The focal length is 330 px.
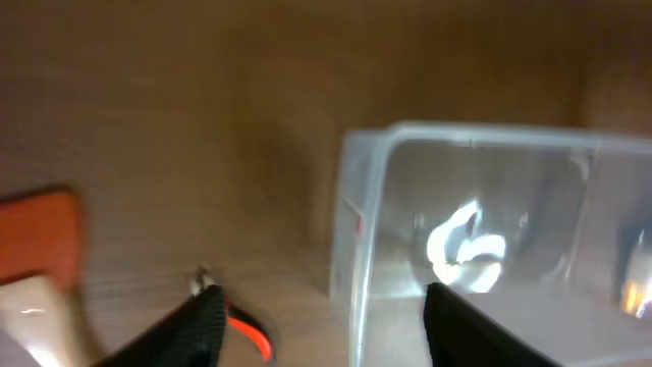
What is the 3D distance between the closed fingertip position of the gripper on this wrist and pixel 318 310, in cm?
23.3

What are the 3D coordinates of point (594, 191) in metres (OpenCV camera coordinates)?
(0.300, 0.008, 0.367)

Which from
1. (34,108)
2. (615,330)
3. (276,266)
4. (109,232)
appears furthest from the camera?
(615,330)

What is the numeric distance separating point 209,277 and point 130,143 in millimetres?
124

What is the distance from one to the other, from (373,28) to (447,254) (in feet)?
0.74

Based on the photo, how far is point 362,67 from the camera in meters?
0.27

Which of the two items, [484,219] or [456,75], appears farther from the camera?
[484,219]

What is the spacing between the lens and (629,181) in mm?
378

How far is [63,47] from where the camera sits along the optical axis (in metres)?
0.22

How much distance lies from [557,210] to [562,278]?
0.09 m

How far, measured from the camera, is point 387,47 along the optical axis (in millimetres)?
273

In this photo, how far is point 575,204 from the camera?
36.5cm

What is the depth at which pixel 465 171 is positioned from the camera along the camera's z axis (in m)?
0.32

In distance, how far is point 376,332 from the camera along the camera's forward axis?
1.099ft

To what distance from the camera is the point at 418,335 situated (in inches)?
13.80

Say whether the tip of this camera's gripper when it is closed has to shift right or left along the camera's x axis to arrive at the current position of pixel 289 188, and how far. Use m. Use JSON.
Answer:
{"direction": "left", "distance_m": 0.030}

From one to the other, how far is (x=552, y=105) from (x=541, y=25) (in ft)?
0.25

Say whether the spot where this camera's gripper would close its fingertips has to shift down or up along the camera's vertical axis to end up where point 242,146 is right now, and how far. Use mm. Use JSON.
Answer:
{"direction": "up", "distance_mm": 64}

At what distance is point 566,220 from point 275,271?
32.5 centimetres

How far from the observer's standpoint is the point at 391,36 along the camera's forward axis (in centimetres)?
27.2

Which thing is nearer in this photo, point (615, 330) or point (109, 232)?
point (109, 232)

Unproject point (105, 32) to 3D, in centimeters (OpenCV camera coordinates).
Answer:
(-15.1, -10.3, 22.3)

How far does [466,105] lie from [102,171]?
306 millimetres

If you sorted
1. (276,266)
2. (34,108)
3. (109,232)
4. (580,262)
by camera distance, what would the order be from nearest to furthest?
1. (34,108)
2. (109,232)
3. (276,266)
4. (580,262)

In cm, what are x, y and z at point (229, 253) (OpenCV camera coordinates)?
(-8.2, 5.8, 27.8)

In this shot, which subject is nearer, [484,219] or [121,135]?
[121,135]

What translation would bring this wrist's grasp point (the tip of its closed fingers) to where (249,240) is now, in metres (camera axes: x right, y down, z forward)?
(-0.065, 0.013, 0.185)
